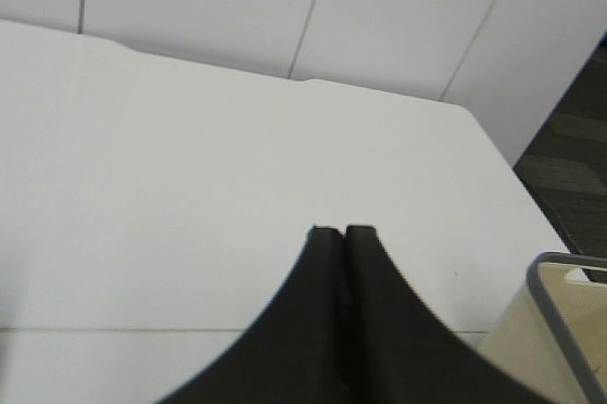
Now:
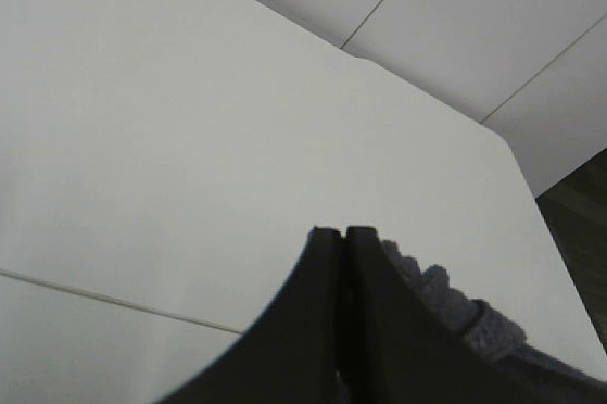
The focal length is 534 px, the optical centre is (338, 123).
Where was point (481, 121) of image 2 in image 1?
[439, 98]
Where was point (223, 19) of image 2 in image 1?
[167, 89]
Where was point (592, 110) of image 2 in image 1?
[539, 56]
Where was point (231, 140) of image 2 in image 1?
[186, 191]
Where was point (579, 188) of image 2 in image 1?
[605, 118]
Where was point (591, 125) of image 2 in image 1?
[545, 69]
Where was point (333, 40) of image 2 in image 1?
[278, 73]
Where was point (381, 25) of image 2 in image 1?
[314, 46]
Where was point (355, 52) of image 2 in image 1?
[302, 77]
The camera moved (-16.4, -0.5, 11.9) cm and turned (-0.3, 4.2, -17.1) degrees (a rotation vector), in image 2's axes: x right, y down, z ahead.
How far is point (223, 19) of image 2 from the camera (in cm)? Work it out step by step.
Match in image 1: (167, 89)
Lens distortion: small
Corrected for the turn = (167, 89) rotated by (0.3, -4.2, 17.1) degrees = (142, 29)
Shift in x = 142 - 223 = -81 px
Pixels from centre = 142 - 338 = -196 px
Depth = (focal length × move right - pixels from centre × move ahead) / shift = (534 × (-16.4) - (-196) × 11.9) / (-81) = (-8757.6 - (-2332.4)) / (-81) = -6425.2 / (-81) = 79.3 cm
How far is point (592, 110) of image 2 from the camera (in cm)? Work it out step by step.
Match in image 1: (539, 56)
Lens distortion: small
Corrected for the turn = (539, 56) rotated by (0.3, -4.2, 17.1) degrees = (507, 110)
Shift in x = 507 - 592 = -85 px
Pixels from centre = 507 - 338 = 169 px
Depth = (focal length × move right - pixels from centre × move ahead) / shift = (534 × (-16.4) - 169 × 11.9) / (-85) = (-8757.6 - 2011.1) / (-85) = -10768.7 / (-85) = 126.7 cm
